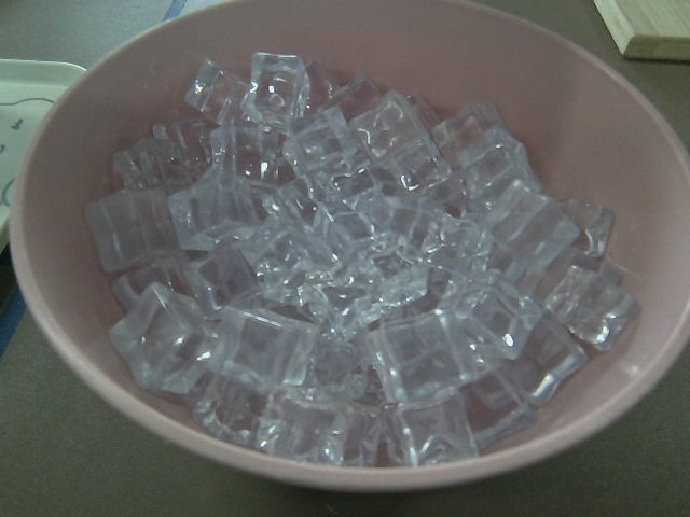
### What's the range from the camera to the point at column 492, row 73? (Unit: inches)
~8.5 inches.

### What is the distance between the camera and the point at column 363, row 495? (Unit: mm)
~184 millimeters.

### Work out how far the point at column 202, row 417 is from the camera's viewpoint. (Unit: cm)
~14.4 centimeters.

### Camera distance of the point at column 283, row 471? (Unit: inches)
~3.8 inches.

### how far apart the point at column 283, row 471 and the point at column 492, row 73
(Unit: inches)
~7.3 inches.

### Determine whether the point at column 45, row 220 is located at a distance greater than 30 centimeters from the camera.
No.

